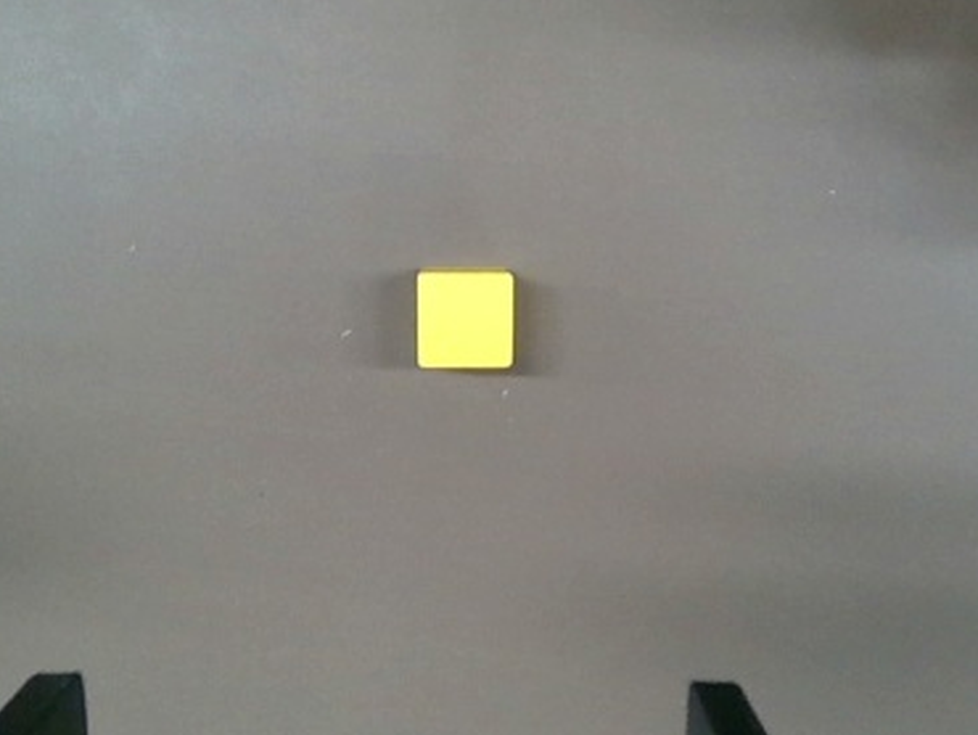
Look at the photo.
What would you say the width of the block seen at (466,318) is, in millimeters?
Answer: 54
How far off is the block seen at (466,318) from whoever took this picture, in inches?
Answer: 21.2
